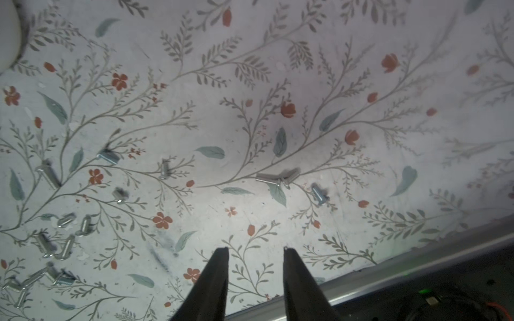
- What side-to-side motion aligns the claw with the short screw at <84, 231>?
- Left by 6.7 inches.
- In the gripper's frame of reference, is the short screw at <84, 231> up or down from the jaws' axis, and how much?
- Down by 2.1 inches.
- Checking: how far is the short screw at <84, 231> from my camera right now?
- 7.0 inches.
